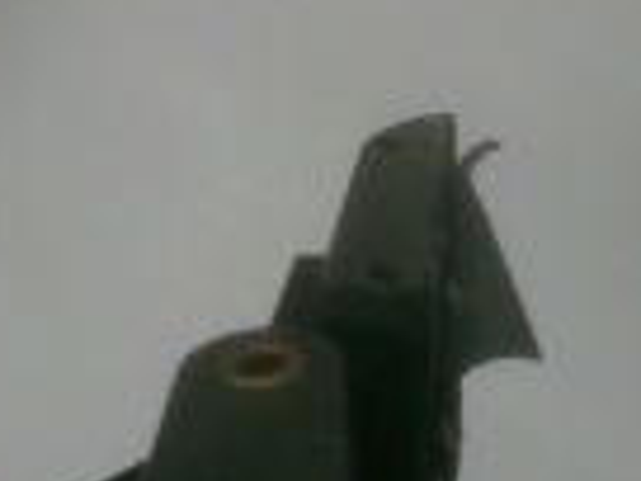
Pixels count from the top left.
How far is the point at (577, 21) from where the picture was taken?
Answer: 213 mm
ok so the point at (238, 384) and the point at (511, 143), which one is further away from the camera in this shot
Answer: the point at (511, 143)
Range to the point at (572, 440)?
Answer: 186 mm
What's the spatial distance between the point at (534, 445) and the point at (511, 143)?
Answer: 61 mm
How far back from the lens is the point at (624, 313)?
Answer: 189 mm
If I drew a straight line from the point at (577, 21) to the point at (238, 384), how long would it be?
Answer: 165 mm
How far is the point at (478, 129) from me, looking through this camera?
Answer: 213 mm
